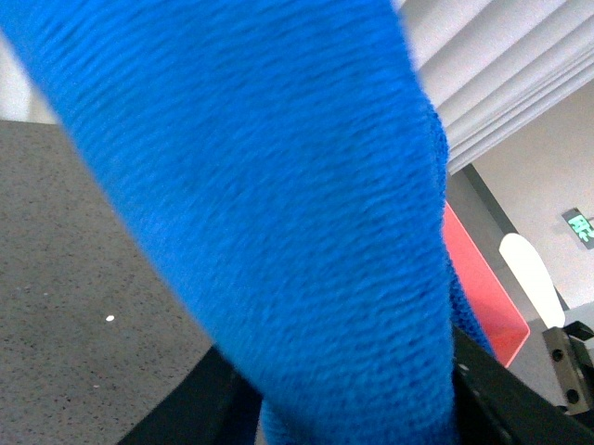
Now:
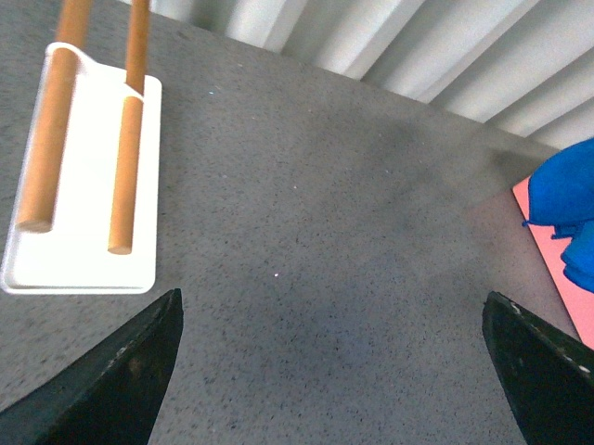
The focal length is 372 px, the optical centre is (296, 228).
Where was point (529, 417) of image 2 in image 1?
on the gripper
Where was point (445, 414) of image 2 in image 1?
out of view
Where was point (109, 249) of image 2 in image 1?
out of view
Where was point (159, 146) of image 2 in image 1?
out of view
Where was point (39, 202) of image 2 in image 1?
out of view
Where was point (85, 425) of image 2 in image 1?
on the gripper
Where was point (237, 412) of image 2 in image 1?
out of view
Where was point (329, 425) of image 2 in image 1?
out of view
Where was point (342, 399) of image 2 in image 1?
out of view
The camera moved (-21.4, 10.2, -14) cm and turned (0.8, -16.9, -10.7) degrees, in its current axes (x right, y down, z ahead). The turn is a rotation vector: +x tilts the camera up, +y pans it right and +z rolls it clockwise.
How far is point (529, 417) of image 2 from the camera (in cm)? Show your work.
Same point in image 1: it moves with the camera, so can't triangulate
Depth by eye ~ 8.3 cm
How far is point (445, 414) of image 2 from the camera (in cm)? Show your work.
Same point in image 1: out of view, so can't triangulate
Depth by eye ~ 40.5 cm
